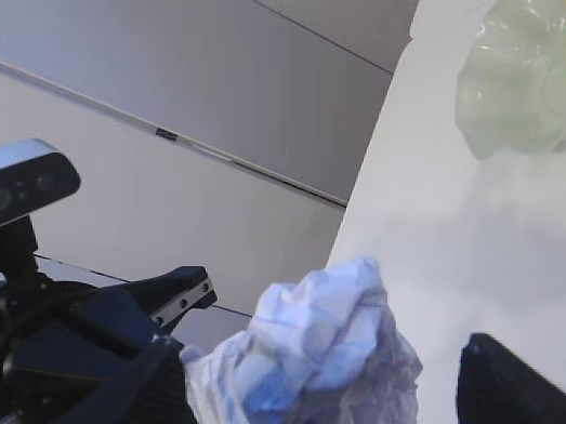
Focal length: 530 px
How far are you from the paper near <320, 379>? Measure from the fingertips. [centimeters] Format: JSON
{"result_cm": 0.6}
